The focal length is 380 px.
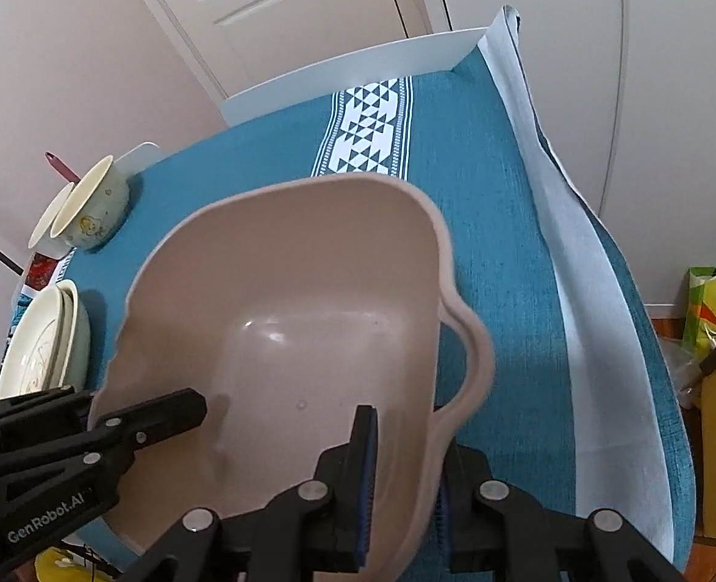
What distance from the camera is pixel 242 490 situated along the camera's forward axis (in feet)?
0.482

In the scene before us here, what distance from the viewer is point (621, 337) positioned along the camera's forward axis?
0.092 m

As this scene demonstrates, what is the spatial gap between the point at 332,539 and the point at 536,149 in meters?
0.153

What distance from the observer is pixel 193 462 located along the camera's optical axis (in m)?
0.155

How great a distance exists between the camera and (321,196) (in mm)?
149

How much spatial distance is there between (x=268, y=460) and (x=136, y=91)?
1149 millimetres

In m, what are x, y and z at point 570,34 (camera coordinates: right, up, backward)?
(0.214, 0.284, -0.282)

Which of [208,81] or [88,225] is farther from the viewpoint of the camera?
[208,81]

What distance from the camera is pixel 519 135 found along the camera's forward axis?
16.0 centimetres

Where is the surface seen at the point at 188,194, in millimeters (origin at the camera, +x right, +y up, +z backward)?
(-139, 80, -276)

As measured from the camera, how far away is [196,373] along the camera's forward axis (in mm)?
174

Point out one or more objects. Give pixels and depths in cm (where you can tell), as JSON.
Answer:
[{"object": "handle", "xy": [472, 363]}, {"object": "cream bowl", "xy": [91, 207], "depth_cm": 27.9}, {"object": "large beige plastic basin", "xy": [299, 305], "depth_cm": 17.9}, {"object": "teal cloth", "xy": [489, 226], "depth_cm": 15.6}]

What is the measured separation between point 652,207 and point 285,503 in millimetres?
601

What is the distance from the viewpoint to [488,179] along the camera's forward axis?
17.1cm

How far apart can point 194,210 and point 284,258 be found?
0.431 feet

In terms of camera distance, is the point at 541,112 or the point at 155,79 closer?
the point at 541,112

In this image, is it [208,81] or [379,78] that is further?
[208,81]

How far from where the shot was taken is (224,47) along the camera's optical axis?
975 millimetres
